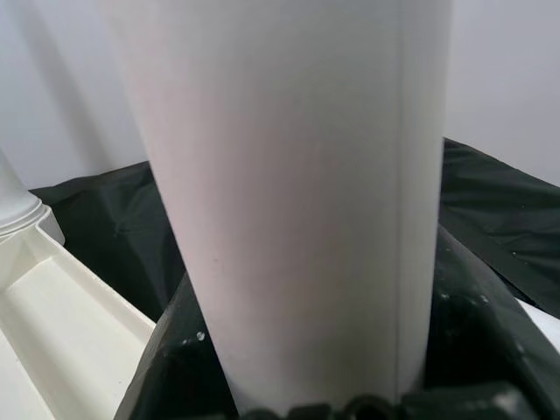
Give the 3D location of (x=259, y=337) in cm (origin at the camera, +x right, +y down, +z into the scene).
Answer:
(-0.3, 2.2, 5.8)

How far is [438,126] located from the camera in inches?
2.39

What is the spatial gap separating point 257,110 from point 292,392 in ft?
0.149

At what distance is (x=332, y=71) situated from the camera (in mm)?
49

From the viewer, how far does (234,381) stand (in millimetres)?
61

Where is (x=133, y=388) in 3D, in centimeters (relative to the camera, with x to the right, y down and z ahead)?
(-2.4, 3.0, 5.8)

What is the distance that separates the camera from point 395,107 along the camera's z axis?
2.05 inches

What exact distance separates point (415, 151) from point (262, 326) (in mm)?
38

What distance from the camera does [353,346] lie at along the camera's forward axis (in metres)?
0.061

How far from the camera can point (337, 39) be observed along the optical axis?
4.7 centimetres

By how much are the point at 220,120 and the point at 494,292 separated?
0.185ft

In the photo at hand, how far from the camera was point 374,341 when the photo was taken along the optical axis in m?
0.062

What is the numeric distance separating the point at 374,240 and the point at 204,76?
37mm

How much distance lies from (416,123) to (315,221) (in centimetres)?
2.2

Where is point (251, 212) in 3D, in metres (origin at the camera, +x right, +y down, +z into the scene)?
(-0.005, 0.001, 0.057)

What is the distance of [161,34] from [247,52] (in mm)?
12

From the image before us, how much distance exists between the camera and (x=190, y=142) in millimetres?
54

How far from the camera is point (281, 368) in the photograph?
0.190 ft
